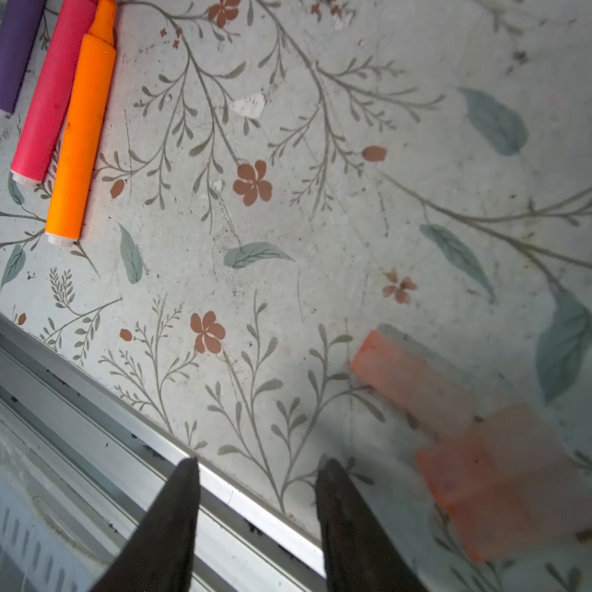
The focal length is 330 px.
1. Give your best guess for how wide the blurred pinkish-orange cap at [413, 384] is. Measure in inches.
0.7 in.
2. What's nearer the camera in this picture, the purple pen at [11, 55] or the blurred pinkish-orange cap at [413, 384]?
The blurred pinkish-orange cap.
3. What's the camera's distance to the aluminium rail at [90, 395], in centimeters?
18.1 cm.
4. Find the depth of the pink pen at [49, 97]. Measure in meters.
0.177 m.
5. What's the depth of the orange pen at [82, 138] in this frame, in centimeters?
16.8 cm.
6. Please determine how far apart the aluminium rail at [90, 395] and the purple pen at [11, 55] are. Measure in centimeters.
19.1 cm.
